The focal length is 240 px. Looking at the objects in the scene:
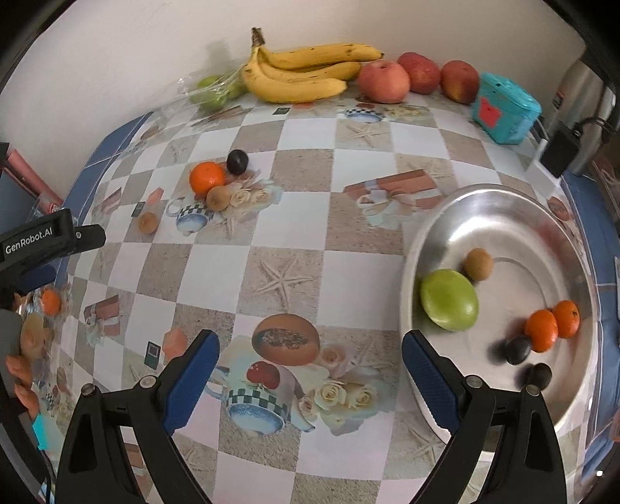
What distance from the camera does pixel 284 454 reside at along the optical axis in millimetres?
140

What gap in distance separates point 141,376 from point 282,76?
44.0 centimetres

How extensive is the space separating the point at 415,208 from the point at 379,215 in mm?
37

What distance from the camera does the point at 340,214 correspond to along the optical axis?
209 mm

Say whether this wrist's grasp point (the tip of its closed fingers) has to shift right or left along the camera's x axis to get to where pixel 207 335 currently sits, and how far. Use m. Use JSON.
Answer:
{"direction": "left", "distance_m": 0.048}

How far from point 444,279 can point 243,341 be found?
0.156 meters

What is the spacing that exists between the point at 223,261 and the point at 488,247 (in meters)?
0.247

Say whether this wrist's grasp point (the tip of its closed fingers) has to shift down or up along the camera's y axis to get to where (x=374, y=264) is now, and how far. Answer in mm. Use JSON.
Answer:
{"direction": "up", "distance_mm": 38}

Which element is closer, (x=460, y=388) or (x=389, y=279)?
(x=460, y=388)

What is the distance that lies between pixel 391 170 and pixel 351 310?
0.484ft

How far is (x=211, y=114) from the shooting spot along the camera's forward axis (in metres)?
0.322

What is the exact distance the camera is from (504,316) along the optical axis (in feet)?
0.498

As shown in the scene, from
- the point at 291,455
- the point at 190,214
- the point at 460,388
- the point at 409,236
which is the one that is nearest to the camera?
the point at 460,388

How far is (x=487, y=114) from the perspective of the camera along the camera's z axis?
0.208 m

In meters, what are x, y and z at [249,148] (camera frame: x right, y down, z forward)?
(-0.074, -0.146, 0.262)

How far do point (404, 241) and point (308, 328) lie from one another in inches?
4.23

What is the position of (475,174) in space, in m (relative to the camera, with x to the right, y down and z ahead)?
(0.187, -0.103, 0.205)

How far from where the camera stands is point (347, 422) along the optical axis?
0.476 ft

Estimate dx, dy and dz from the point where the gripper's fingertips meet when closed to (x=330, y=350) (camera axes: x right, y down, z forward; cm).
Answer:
(1.5, 2.5, 3.9)

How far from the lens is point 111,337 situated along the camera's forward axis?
19.6cm

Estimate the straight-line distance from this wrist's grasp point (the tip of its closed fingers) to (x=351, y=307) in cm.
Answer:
5.8

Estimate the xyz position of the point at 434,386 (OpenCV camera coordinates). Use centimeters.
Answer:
(4.8, 4.6, 7.4)

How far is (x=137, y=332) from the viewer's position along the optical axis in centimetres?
19.4

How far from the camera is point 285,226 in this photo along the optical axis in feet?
0.699

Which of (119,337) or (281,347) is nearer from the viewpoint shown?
(281,347)

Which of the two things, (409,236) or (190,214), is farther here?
(190,214)

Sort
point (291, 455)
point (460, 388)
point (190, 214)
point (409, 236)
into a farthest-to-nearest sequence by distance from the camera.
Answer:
point (190, 214), point (409, 236), point (291, 455), point (460, 388)
